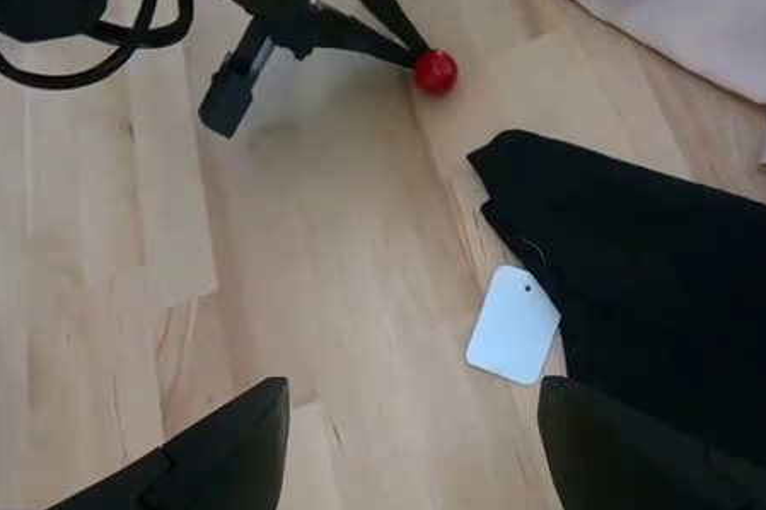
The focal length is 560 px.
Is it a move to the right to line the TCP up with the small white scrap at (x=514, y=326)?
yes
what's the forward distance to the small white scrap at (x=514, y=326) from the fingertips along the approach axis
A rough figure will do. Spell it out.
fifteen centimetres
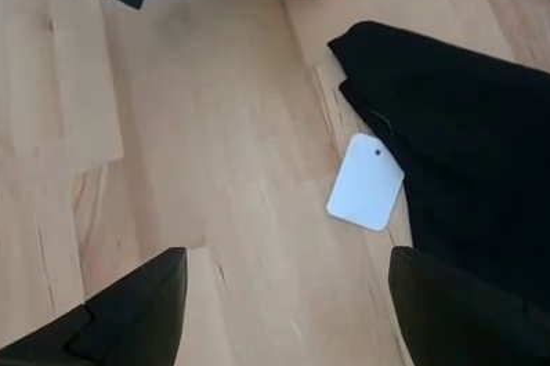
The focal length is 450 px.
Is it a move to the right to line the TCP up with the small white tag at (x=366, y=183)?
yes
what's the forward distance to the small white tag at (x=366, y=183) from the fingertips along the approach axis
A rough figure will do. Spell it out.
fifteen centimetres
